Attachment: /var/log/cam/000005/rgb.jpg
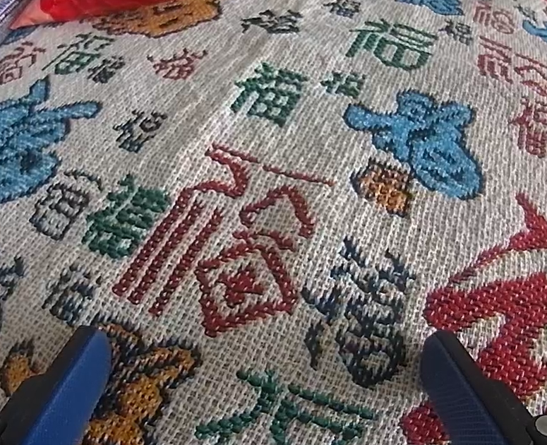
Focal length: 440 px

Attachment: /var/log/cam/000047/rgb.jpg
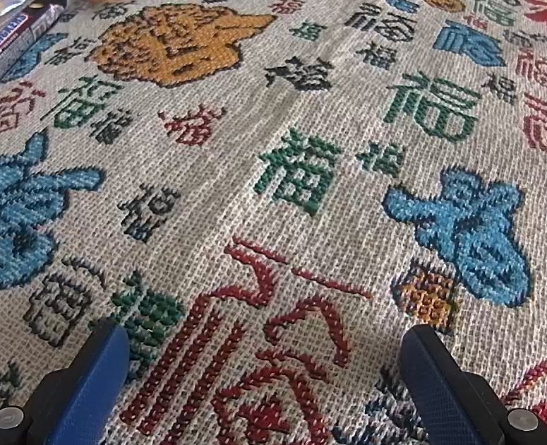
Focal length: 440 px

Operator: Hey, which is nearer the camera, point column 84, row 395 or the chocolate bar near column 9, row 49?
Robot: point column 84, row 395
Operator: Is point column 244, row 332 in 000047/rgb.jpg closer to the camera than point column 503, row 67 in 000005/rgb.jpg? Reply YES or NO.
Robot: YES
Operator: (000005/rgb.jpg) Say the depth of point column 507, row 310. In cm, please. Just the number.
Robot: 12.4
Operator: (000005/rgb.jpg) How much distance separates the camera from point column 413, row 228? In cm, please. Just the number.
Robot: 14.1
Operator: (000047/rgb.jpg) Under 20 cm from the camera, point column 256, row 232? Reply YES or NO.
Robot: YES
